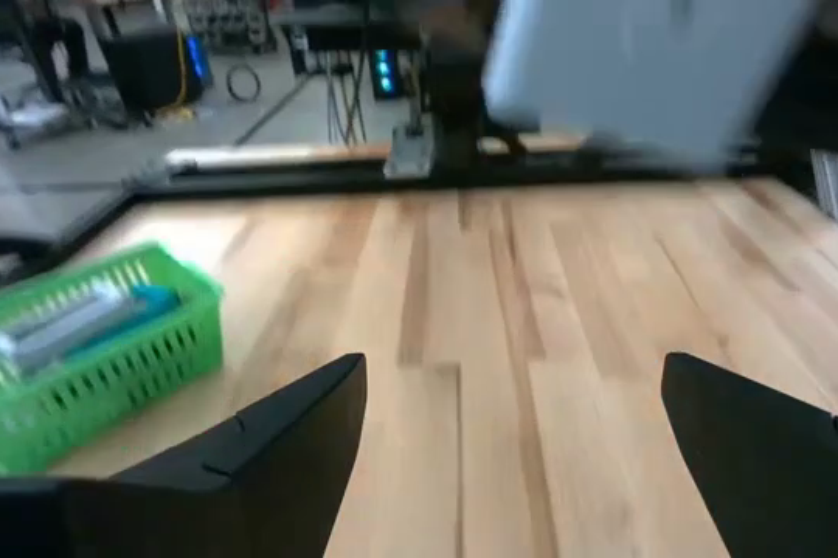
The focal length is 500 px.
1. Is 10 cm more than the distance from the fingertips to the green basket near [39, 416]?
nope
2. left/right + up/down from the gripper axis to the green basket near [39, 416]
left by 23.7 cm; down by 9.9 cm
